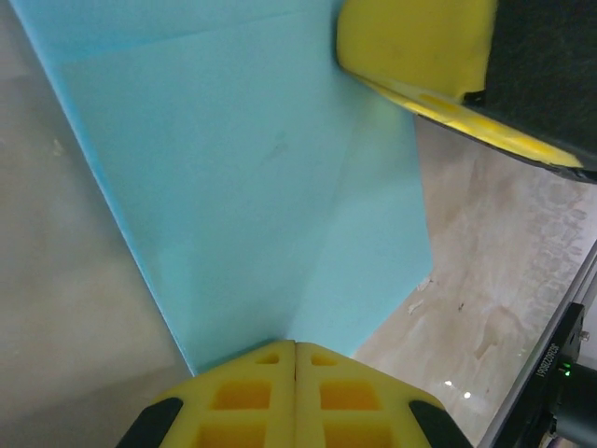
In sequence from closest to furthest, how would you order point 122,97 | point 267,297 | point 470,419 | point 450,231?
1. point 122,97
2. point 267,297
3. point 450,231
4. point 470,419

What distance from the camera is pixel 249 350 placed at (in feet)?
0.30

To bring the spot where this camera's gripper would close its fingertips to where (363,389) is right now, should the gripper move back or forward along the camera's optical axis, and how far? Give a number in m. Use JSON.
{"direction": "back", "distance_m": 0.022}

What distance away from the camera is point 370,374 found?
73mm

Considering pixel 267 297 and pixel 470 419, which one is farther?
pixel 470 419

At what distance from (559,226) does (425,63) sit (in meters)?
0.28

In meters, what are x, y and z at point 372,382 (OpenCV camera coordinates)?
(0.016, 0.030, 0.071)

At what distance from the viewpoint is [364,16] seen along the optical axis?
82mm

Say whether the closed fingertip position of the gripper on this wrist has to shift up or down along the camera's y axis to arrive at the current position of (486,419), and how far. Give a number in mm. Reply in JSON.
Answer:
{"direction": "down", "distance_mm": 87}

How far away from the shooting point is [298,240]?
9.5 centimetres

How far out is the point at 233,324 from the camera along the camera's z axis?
8.6 cm

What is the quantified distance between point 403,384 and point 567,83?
62 mm

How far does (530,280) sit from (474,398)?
0.306 feet

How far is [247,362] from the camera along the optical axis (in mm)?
78

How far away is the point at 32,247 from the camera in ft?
0.19

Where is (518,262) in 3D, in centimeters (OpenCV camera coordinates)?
(13.9, 2.2, 22.4)

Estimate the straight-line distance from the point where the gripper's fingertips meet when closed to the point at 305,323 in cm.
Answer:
1.2

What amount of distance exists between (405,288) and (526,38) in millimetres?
91

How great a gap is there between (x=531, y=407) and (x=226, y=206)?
1.042 ft

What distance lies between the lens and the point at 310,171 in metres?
0.09

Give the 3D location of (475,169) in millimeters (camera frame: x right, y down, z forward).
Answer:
(81, -26, 162)

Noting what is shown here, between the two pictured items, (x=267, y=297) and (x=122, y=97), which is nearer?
(x=122, y=97)

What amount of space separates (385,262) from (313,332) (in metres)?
0.04

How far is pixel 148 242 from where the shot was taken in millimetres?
69

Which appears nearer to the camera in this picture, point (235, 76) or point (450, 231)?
point (235, 76)

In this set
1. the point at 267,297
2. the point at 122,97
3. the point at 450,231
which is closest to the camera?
the point at 122,97

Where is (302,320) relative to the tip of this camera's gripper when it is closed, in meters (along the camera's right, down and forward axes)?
(0.002, -0.009, 0.007)
